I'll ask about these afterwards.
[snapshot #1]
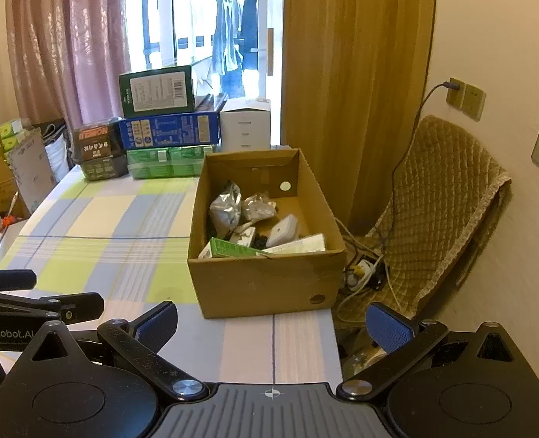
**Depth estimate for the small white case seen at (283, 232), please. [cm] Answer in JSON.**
{"value_cm": 52.2}

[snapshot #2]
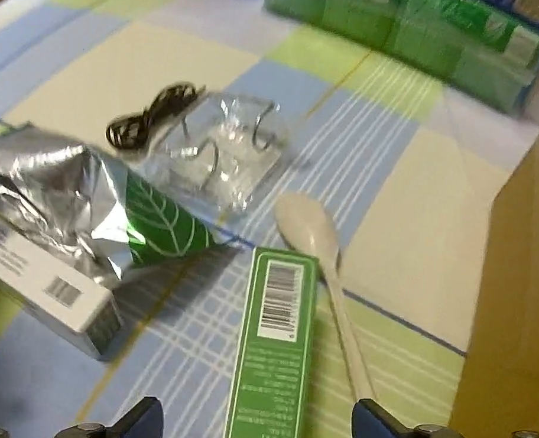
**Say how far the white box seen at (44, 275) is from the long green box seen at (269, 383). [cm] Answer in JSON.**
{"value_cm": 12.2}

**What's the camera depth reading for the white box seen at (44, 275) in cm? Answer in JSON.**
{"value_cm": 19.7}

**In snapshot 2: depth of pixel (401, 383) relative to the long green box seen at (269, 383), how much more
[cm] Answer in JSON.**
{"value_cm": 6.0}

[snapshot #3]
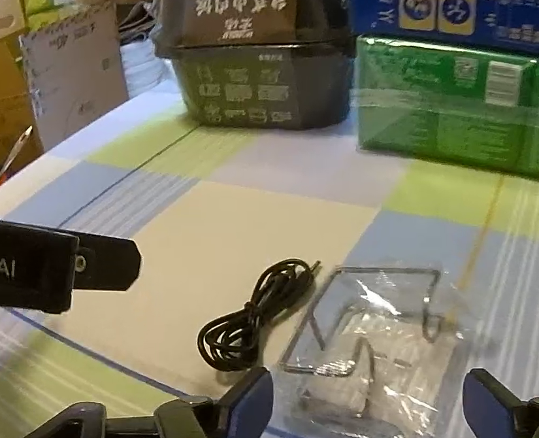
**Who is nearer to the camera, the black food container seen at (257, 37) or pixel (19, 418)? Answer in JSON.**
{"value": "pixel (19, 418)"}

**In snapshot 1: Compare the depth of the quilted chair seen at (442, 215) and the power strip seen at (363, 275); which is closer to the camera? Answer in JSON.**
{"value": "quilted chair"}

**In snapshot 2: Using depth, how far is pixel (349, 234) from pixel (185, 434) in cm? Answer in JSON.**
{"value_cm": 15.4}

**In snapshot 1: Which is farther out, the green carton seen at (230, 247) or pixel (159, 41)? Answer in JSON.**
{"value": "pixel (159, 41)"}

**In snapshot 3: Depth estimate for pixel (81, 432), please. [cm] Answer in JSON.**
{"value_cm": 7.8}

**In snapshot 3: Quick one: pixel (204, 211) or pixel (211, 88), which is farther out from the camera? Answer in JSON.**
{"value": "pixel (211, 88)"}

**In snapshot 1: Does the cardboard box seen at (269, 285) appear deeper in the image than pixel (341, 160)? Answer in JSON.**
{"value": false}

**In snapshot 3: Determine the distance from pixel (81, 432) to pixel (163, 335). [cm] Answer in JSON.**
{"value_cm": 17.3}

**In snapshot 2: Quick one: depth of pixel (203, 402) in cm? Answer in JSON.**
{"value_cm": 20.5}

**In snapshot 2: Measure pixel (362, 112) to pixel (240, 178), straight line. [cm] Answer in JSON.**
{"value_cm": 12.6}

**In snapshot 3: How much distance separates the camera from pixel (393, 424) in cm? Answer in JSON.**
{"value_cm": 18.5}

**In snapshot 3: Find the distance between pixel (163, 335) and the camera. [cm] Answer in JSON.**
{"value_cm": 24.8}

